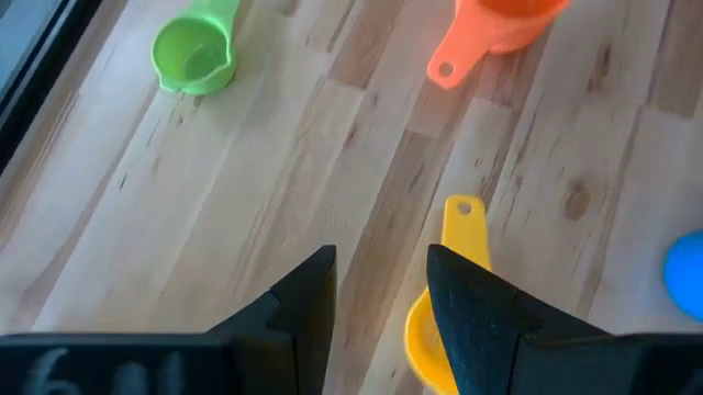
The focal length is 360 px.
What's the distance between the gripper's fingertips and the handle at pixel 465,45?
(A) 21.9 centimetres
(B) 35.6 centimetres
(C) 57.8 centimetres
(A) 21.9 centimetres

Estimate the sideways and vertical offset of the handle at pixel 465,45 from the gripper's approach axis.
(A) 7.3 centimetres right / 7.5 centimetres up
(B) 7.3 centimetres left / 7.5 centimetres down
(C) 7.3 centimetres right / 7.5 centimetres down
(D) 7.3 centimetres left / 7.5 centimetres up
(A) 7.3 centimetres right / 7.5 centimetres up

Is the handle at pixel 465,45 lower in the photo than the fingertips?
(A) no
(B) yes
(A) no

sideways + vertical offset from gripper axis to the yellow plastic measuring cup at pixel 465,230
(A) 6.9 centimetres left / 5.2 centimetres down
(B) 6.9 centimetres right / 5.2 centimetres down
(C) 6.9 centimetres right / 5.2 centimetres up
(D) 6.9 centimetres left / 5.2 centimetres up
(B) 6.9 centimetres right / 5.2 centimetres down

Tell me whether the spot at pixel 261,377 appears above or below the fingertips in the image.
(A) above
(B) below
(B) below

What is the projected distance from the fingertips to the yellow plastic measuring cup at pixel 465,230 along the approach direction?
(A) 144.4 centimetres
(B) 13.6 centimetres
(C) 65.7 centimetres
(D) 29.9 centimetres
(B) 13.6 centimetres

